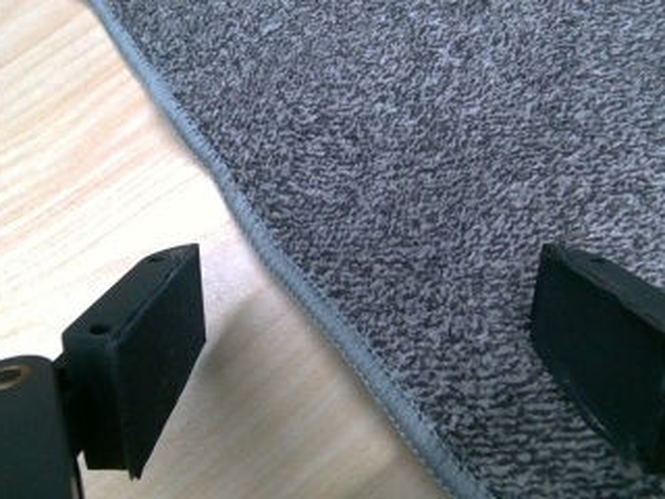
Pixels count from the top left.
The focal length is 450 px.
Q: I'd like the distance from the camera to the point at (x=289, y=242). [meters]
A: 0.099 meters
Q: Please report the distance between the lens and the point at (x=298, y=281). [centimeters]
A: 10.0 centimeters
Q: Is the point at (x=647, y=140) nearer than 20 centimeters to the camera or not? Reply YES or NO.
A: YES
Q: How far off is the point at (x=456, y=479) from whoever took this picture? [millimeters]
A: 79 millimeters
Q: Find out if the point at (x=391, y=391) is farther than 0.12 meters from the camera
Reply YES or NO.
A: NO
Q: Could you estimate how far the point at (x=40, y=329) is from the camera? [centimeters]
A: 11.2 centimeters
